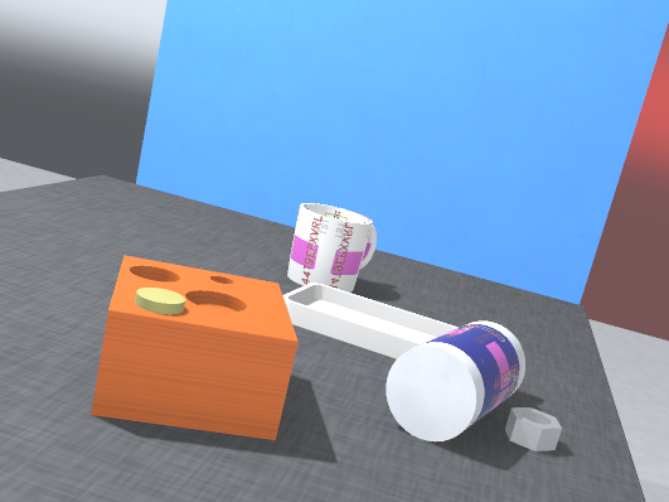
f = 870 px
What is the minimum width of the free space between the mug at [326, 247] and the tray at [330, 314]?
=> 43 millimetres.
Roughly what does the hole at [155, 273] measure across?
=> 32 millimetres.
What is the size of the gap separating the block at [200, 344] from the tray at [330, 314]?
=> 114 millimetres.
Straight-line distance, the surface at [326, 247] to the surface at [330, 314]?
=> 138 millimetres.
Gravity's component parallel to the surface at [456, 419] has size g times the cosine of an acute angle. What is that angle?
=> 0°.
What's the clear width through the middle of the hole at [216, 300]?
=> 38 millimetres.
